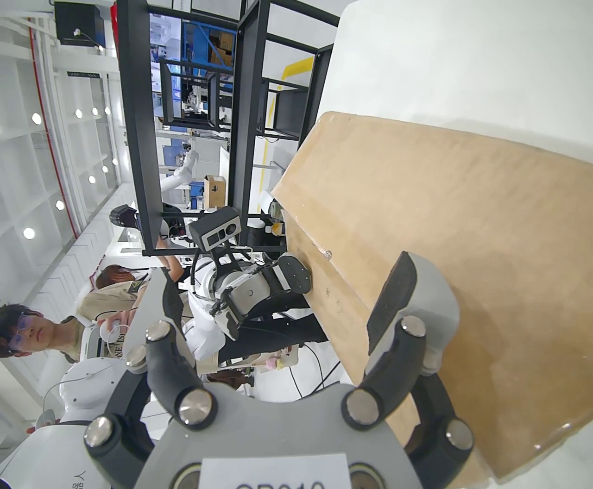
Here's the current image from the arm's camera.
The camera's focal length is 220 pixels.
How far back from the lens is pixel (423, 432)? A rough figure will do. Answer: 6 cm
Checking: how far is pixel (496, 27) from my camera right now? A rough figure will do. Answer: 21 cm
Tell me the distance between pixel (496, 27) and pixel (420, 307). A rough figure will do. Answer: 35 cm
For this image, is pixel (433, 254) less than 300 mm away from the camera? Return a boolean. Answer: true
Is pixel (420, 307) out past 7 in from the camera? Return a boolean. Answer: false
